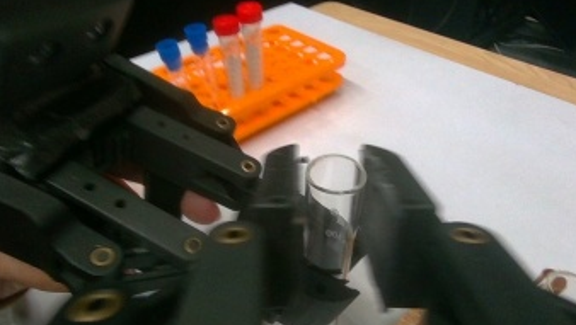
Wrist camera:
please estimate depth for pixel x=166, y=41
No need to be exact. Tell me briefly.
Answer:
Close to 28 cm.
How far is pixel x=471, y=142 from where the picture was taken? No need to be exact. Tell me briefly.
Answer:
Around 34 cm.
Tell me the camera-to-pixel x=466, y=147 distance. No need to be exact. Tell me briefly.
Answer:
Roughly 34 cm from the viewpoint.
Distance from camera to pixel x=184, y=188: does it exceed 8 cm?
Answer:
Yes.
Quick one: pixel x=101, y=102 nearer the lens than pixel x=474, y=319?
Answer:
No.
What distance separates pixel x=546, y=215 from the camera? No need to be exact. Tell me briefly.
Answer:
Around 28 cm.
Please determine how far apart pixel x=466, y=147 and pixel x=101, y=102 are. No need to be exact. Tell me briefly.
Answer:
I'd say 31 cm.
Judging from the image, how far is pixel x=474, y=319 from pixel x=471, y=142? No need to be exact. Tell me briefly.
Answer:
I get 33 cm.
